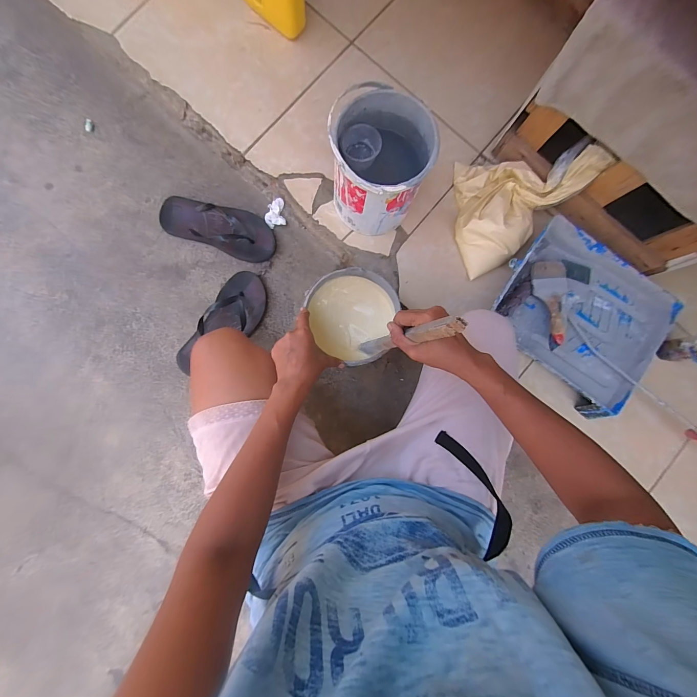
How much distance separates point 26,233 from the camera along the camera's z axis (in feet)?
2.221

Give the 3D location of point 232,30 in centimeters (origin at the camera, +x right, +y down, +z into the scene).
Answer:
(-25.9, -71.0, 68.5)

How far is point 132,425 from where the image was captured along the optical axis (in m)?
0.671

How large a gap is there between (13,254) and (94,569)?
2.313 feet

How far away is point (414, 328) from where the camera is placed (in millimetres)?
394

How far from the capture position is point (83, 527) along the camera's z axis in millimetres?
656

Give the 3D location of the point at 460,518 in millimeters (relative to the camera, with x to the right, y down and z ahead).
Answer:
(157, 238, 430)

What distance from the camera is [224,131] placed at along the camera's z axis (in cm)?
67.6

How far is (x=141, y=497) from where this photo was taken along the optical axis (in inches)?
26.29

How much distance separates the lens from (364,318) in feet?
1.979

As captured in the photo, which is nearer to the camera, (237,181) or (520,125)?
(520,125)

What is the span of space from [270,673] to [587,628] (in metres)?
0.208

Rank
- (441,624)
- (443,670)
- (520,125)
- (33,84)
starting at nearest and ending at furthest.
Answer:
1. (443,670)
2. (441,624)
3. (520,125)
4. (33,84)

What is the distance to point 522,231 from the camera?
0.647 meters

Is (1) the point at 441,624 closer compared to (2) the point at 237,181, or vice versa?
(1) the point at 441,624

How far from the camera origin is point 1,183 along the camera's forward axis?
2.233 feet

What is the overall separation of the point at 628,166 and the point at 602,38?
21.3 cm

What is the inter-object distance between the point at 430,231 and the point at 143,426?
0.765 meters

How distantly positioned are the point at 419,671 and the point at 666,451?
32.14 inches

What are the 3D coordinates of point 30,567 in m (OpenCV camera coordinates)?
(-0.670, 0.462, 0.648)

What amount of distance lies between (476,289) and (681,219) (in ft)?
1.186

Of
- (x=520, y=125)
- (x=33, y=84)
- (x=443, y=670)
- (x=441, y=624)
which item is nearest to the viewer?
(x=443, y=670)

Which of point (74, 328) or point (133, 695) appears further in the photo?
point (74, 328)
